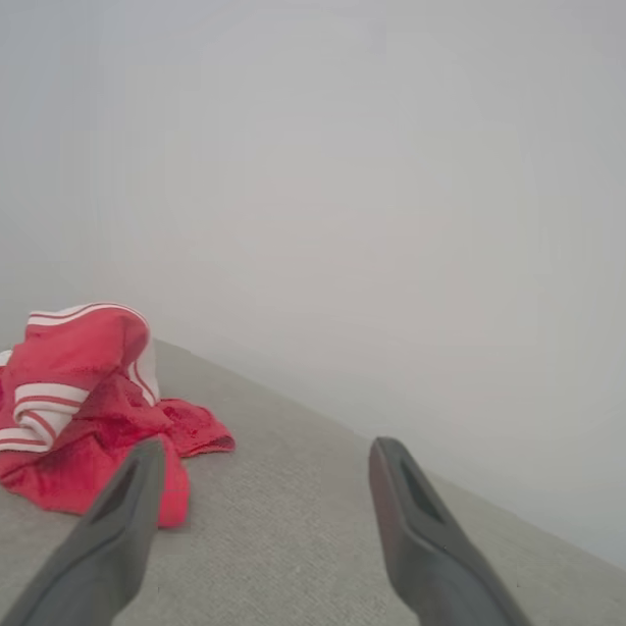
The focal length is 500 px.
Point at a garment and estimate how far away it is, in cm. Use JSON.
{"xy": [32, 416], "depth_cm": 29.2}
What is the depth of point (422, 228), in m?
0.466
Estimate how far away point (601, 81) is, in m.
0.358
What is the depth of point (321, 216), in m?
0.524
